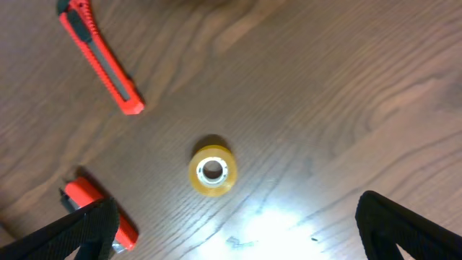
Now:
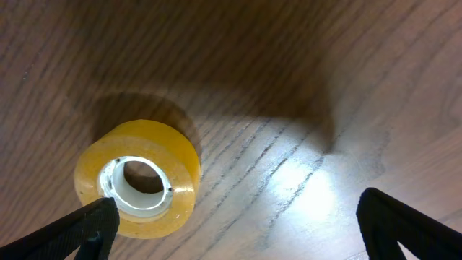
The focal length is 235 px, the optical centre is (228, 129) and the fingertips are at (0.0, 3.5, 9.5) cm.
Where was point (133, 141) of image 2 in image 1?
[210, 150]
